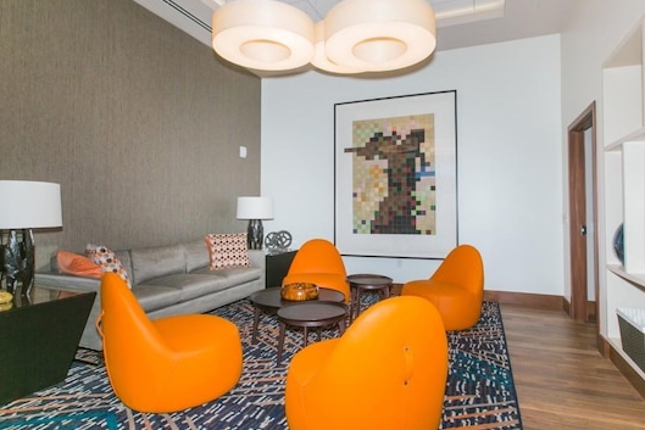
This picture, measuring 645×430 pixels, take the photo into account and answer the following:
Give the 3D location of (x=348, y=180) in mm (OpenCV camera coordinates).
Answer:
(390, -507, 5351)

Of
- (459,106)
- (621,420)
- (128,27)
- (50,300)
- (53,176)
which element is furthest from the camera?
(459,106)

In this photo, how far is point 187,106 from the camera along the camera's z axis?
468 cm

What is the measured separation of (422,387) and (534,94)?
4131mm

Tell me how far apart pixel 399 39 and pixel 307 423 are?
2332 mm

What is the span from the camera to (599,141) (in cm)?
290

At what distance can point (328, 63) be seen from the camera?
304 centimetres

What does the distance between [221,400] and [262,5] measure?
247 cm

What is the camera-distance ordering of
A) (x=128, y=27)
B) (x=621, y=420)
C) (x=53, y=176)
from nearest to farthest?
(x=621, y=420), (x=53, y=176), (x=128, y=27)

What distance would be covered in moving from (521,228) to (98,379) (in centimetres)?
446

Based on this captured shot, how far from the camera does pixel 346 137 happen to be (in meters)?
5.36

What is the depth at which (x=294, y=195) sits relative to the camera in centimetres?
581

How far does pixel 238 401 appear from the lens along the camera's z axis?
2322 millimetres

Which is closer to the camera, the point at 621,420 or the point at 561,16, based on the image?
the point at 621,420

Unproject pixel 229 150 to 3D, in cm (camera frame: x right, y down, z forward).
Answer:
(-133, -95, 540)

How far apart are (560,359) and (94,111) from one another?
4641mm

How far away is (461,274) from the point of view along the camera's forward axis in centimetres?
356

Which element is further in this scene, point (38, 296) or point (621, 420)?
point (38, 296)

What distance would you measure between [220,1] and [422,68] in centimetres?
268

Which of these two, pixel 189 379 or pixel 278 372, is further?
pixel 278 372

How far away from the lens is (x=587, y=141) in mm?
4037

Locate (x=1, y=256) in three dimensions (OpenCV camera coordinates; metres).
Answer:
(-2.15, 0.27, 2.65)

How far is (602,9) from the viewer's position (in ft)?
9.02
